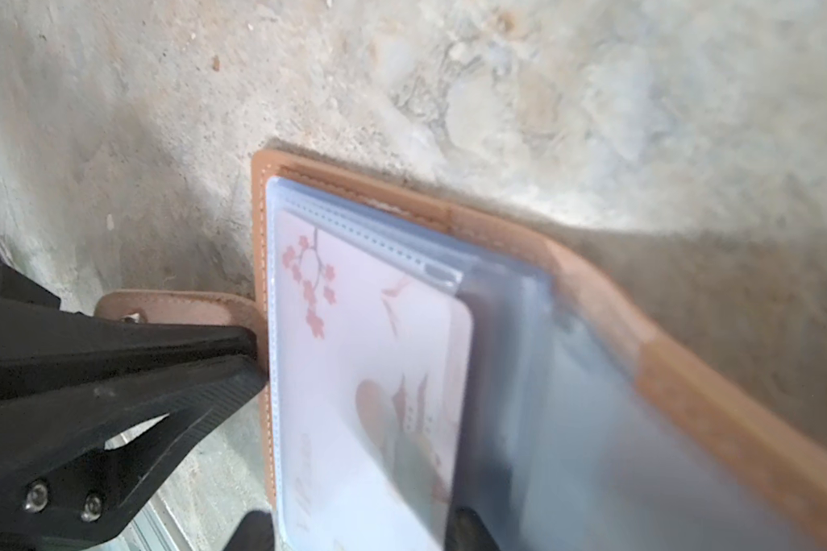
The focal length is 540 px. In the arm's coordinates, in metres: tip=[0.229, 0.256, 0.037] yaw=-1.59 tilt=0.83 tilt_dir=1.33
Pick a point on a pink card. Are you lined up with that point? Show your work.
Pink card: at (368, 333)
Where the gripper would land, going straight down: (412, 490)
Offset right in the picture ≈ -0.013 m
Offset up in the picture ≈ 0.026 m
Picture right, in the arm's axes = (cos(yaw), sin(yaw)) = (cos(-1.59), sin(-1.59)) = (-0.019, -1.000)
Picture up, in the arm's axes = (-sin(yaw), cos(yaw)) = (1.000, -0.019)
Move = offset right × picture right + offset up × picture up = -0.013 × (-0.019, -1.000) + 0.026 × (1.000, -0.019) = (0.026, 0.013) m
Goal = tip + move = (0.229, 0.256) + (0.026, 0.013) = (0.255, 0.269) m
Distance to move = √(0.026² + 0.013²) = 0.029 m
Lined up (within 0.02 m)? 0.029 ≥ 0.02, so no
